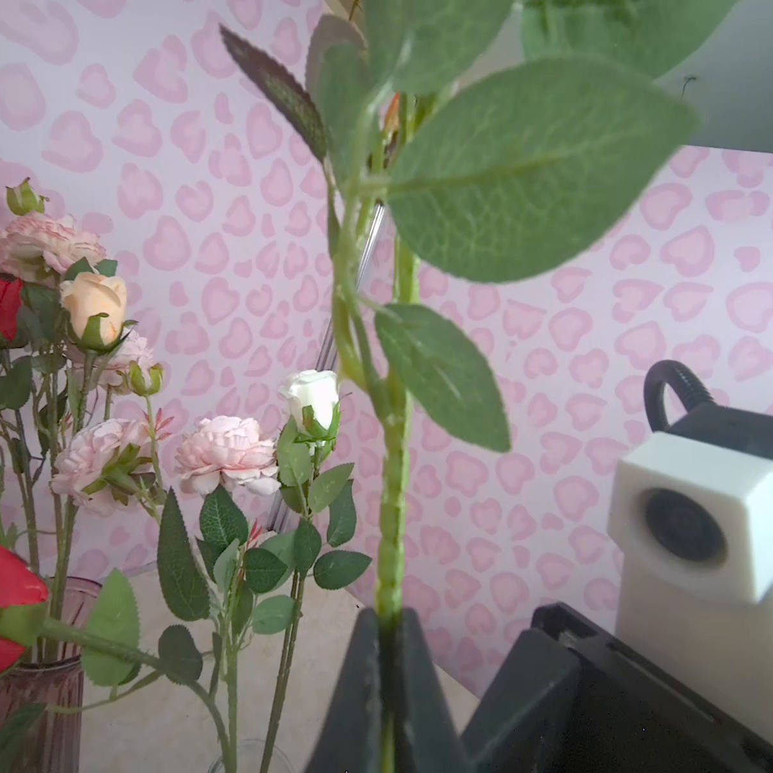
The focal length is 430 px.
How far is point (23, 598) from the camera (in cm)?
16.3
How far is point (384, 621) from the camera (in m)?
0.087
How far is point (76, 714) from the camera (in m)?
0.374
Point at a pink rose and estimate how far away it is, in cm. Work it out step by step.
Location: (227, 455)
Opposite edges: (175, 455), (274, 455)
Size in the image = 274 − 175 = 99 px
True size ≈ 6.8 cm
Depth = focal length × true size / size in the image = 430 × 6.8 / 99 = 29.5 cm
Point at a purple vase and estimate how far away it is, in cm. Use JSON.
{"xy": [37, 683], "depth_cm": 33.0}
